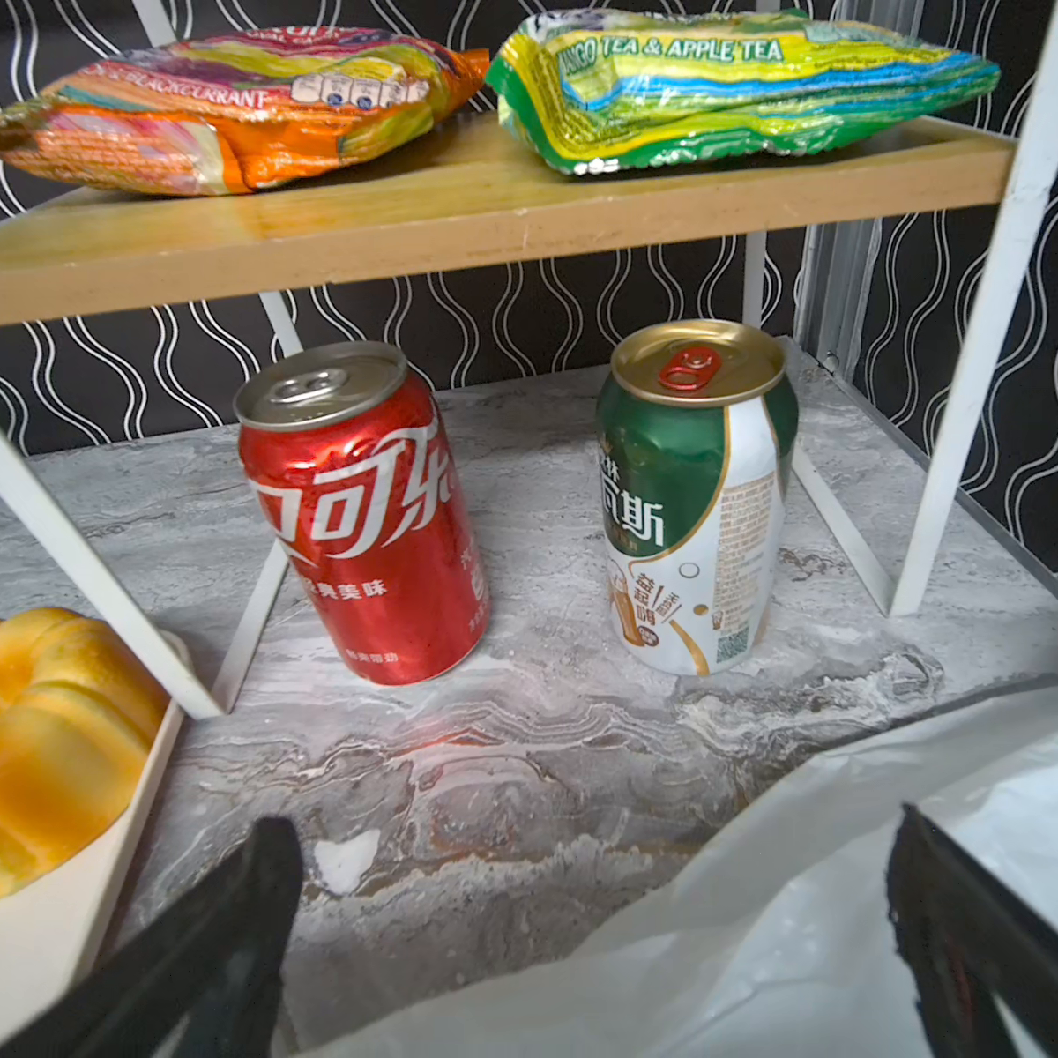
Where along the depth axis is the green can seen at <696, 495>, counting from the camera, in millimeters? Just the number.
177
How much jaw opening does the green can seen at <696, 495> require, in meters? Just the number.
0.058
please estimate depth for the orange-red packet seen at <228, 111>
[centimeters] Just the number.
17.2
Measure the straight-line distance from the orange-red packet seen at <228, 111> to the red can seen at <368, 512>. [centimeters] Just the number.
11.6
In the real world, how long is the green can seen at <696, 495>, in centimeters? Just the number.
12.1
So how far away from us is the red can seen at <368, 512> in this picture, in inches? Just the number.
7.3
